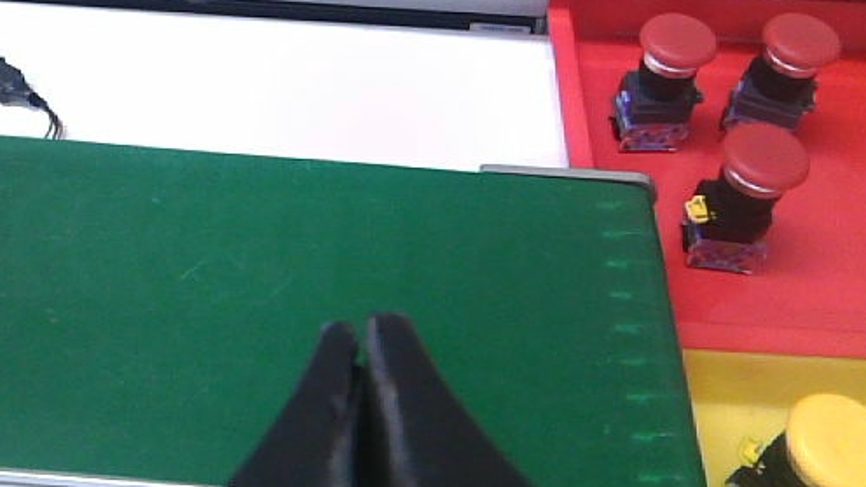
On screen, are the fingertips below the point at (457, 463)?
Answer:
No.
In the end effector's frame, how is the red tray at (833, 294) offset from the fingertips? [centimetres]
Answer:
In the end effector's own frame, reaching the red tray at (833, 294) takes a move of 23.1 cm to the right, 14.6 cm down and 28.1 cm forward.
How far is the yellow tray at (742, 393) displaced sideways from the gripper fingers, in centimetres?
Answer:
From here, 16.7 cm to the right.
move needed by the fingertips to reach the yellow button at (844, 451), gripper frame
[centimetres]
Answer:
The move is 16.5 cm to the right, 13.2 cm down and 14.9 cm forward.
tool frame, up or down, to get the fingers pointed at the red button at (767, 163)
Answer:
In the tool frame, pointing straight at the red button at (767, 163) requires the gripper to move down.
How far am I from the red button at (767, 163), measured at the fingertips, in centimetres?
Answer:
Around 32.6 cm, I'd say.
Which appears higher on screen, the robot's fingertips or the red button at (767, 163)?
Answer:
In the photo, the red button at (767, 163) appears higher than the robot's fingertips.
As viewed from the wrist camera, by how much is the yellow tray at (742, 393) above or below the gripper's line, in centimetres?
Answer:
Just 16.6 cm down.
